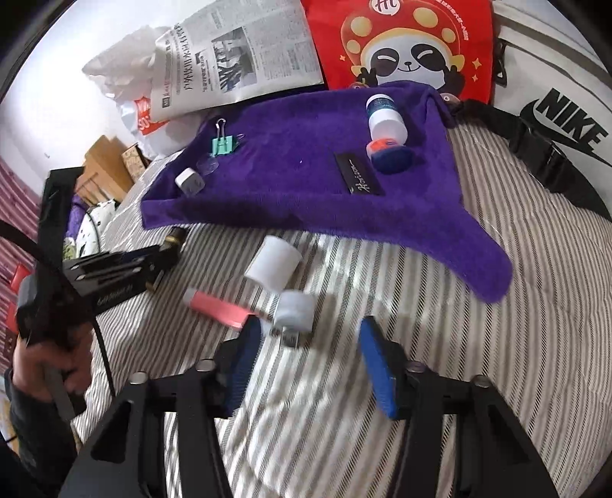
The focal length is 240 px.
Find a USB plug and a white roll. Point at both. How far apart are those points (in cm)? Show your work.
USB plug: at (295, 312), depth: about 13.2 cm
White roll: at (274, 266), depth: about 14.8 cm
Offset in the image plane: about 3.0 cm
Depth offset = 14.8 - 13.2 = 1.6 cm
Straight-line distance = sqrt(offset in the image plane^2 + depth offset^2) = sqrt(3.0^2 + 1.6^2) = 3.4 cm
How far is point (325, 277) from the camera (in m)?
0.160
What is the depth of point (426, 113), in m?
0.195
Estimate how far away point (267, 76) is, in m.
0.258
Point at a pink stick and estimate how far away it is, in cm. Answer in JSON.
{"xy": [216, 308], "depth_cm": 15.9}
